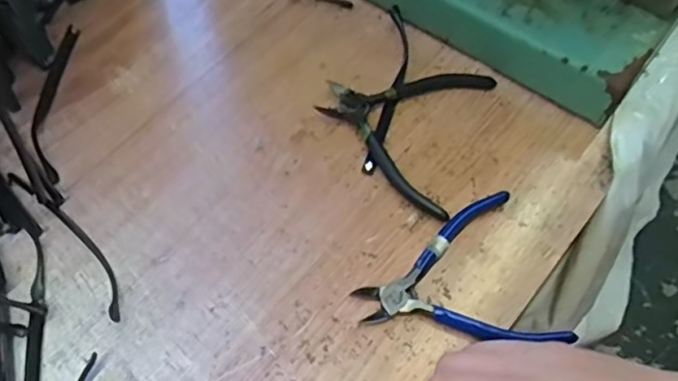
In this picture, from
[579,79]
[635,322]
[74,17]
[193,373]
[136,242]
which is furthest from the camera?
[635,322]

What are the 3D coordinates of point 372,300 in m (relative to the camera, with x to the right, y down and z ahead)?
(0.020, 0.067, 0.361)

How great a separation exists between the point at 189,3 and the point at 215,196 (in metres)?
0.185

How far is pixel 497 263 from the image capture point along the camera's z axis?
38.1 centimetres

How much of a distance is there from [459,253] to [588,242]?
10.7 cm

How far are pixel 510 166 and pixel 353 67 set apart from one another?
0.138m

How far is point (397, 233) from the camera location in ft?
1.280

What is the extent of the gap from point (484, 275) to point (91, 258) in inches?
9.61

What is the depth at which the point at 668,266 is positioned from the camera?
123.6 centimetres

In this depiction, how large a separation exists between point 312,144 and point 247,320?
0.442ft

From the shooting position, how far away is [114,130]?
1.387 feet

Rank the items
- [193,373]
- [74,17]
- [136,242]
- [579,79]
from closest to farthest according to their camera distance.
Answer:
1. [193,373]
2. [136,242]
3. [579,79]
4. [74,17]

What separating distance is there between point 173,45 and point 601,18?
1.012 feet

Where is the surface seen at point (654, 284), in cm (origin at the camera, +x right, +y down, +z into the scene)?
(61.6, 18.7, 121.0)

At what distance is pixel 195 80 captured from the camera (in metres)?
0.452

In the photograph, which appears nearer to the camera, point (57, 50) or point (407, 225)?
point (407, 225)

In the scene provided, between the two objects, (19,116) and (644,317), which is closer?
(19,116)

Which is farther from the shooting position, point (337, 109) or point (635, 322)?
point (635, 322)

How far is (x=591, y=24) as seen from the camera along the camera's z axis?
0.433 metres

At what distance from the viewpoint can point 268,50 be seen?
469 millimetres

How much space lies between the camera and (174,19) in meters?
0.483

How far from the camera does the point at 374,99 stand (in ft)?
1.409

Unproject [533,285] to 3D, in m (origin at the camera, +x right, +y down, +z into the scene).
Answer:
(0.117, 0.058, 0.369)
